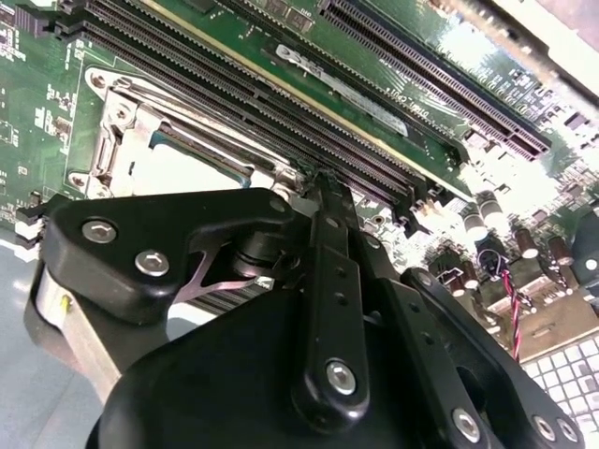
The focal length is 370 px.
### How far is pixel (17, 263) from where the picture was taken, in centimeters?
Approximately 19.9 cm

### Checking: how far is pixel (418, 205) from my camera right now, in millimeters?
Approximately 144 mm

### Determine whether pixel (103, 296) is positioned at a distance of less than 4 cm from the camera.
No

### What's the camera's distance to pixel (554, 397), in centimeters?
Approximately 14.9 cm

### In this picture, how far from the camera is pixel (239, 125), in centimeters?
Approximately 14.2 cm

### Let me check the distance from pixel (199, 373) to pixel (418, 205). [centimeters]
Approximately 10.9 cm

